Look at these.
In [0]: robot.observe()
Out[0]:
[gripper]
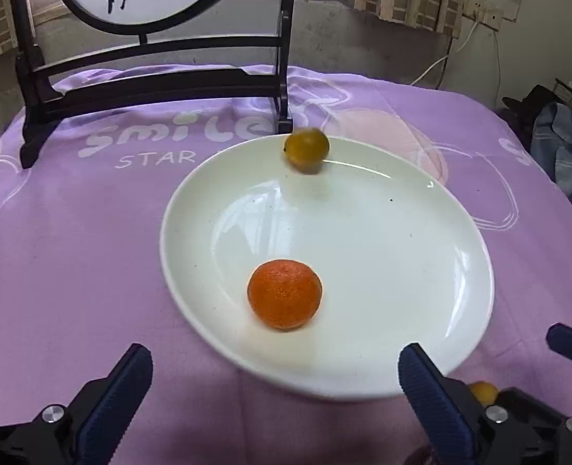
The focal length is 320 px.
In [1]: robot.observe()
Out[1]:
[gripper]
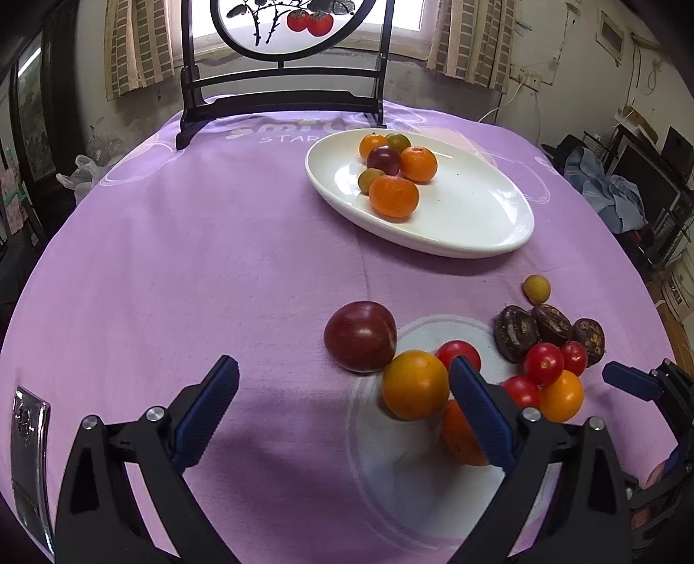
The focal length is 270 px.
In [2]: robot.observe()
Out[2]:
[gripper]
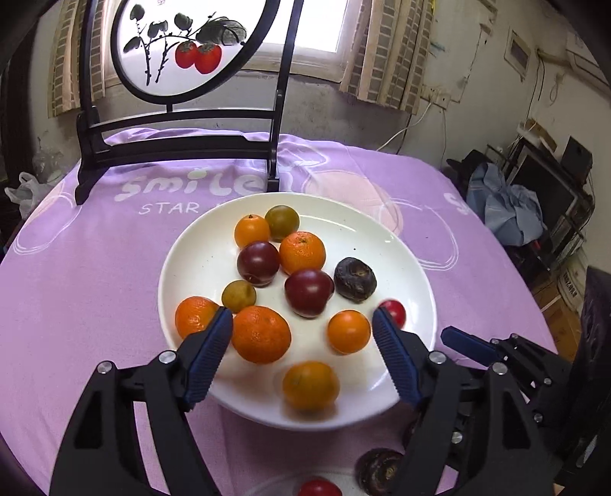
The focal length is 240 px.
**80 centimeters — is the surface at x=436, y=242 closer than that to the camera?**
yes

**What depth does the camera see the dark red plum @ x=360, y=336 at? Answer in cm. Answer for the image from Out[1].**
~13 centimeters

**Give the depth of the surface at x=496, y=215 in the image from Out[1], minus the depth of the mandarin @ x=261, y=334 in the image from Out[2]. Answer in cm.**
11 centimeters

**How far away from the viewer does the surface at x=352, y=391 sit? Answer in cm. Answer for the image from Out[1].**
~15 centimeters

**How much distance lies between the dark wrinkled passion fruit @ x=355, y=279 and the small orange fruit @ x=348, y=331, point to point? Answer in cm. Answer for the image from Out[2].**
~6 centimeters

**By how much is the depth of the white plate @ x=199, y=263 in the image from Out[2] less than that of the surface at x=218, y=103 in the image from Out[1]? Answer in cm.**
15 centimeters

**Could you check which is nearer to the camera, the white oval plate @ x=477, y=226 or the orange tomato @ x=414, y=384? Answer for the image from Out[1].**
the orange tomato

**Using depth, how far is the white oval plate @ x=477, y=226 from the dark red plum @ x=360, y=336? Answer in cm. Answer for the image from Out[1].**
~19 centimeters

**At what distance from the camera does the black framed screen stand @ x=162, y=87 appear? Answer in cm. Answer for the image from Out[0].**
~36 centimeters

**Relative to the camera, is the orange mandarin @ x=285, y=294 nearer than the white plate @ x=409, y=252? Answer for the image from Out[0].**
yes

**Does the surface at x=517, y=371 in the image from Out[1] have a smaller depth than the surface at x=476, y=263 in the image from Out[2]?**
yes

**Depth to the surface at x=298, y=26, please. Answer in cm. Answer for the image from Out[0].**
~85 centimeters

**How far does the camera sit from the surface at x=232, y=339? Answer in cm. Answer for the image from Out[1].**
~16 centimeters

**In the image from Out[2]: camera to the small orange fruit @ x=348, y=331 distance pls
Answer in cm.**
~17 centimeters

